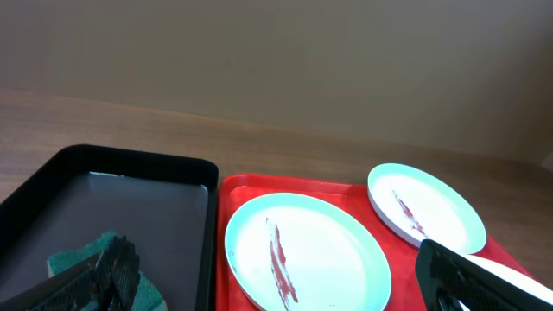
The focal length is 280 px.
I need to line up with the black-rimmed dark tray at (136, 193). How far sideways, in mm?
174 to the left

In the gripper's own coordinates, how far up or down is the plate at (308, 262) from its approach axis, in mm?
174 down

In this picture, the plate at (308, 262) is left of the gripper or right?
right

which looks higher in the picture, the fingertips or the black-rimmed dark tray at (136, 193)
the black-rimmed dark tray at (136, 193)

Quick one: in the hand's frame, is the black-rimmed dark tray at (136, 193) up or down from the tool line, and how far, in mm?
123 down

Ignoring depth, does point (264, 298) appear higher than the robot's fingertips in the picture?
no

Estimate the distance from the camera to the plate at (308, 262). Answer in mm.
316

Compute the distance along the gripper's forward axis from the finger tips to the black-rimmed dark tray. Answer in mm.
220

